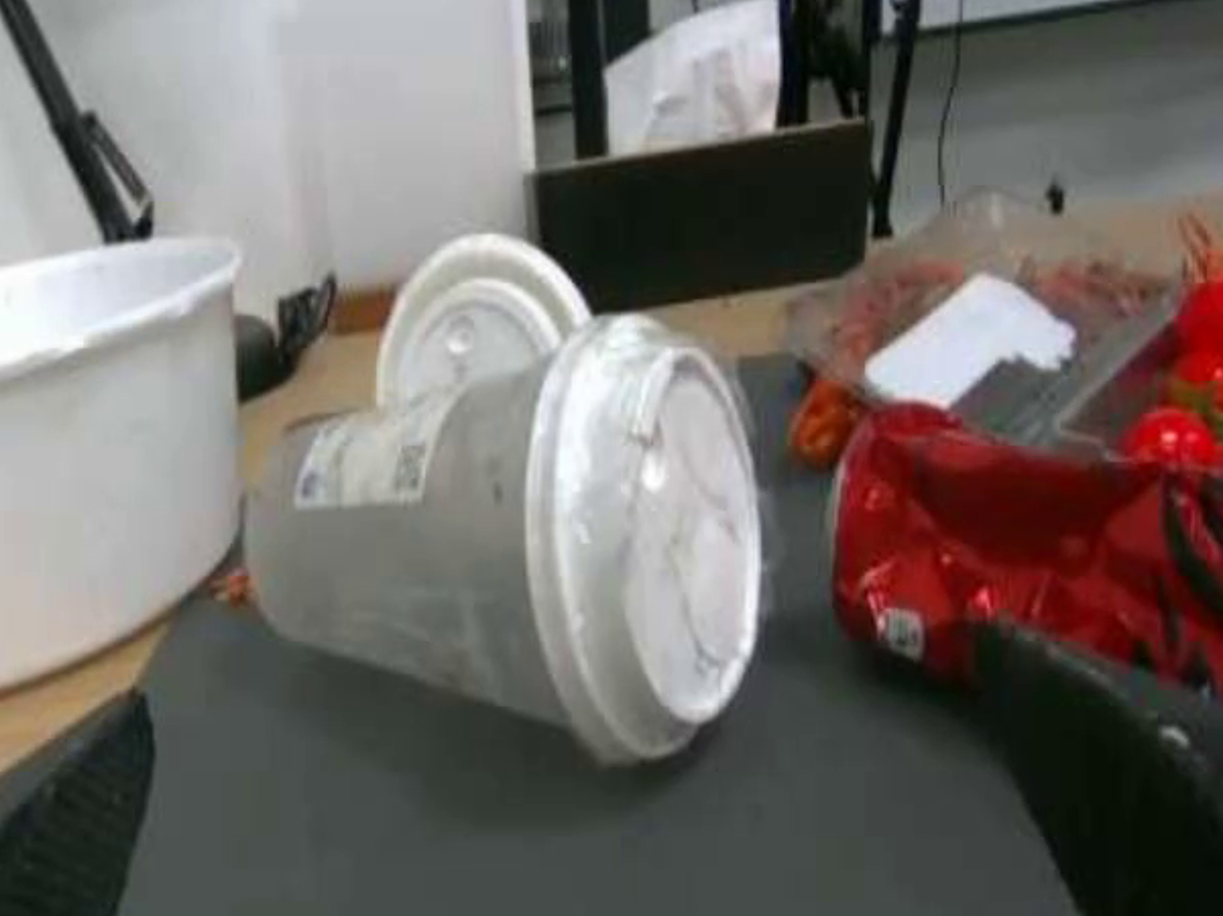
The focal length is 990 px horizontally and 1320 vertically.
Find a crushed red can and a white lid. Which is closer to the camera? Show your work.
Crushed red can: pixel (1203, 579), depth ~ 20.5 cm
White lid: pixel (485, 310), depth ~ 35.5 cm
Depths: 20.5 < 35.5
Closer to the camera: crushed red can
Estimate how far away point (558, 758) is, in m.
0.271
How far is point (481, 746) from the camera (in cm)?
28.0
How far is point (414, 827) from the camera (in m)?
0.255
